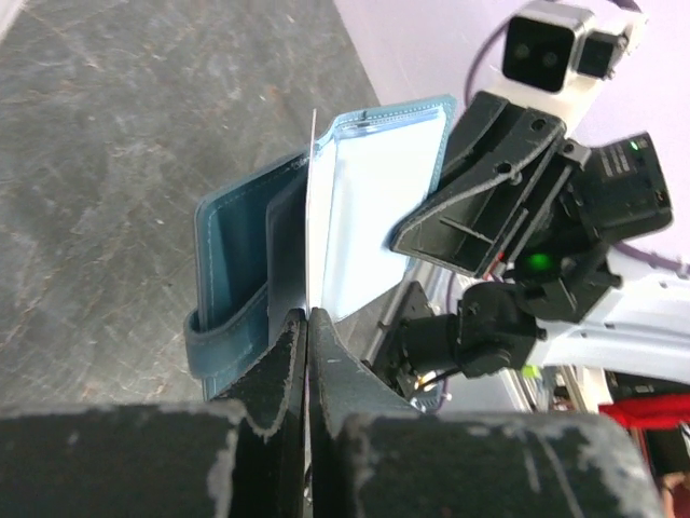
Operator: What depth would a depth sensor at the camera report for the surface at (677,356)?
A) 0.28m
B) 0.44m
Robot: B
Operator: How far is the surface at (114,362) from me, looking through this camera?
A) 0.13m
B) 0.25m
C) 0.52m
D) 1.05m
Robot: B
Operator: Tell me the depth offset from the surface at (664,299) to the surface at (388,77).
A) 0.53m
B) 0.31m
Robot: B
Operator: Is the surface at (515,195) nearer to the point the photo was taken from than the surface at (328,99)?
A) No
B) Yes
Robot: B
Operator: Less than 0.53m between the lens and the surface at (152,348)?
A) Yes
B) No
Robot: A
